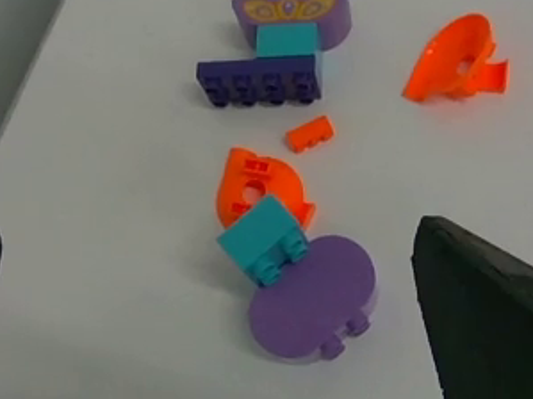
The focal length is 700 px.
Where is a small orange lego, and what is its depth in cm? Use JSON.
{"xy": [318, 130], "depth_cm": 37.3}
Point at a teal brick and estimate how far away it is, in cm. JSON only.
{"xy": [289, 38], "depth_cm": 36.9}
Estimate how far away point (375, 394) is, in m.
0.320
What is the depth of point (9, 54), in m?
0.530
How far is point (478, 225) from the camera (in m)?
0.339
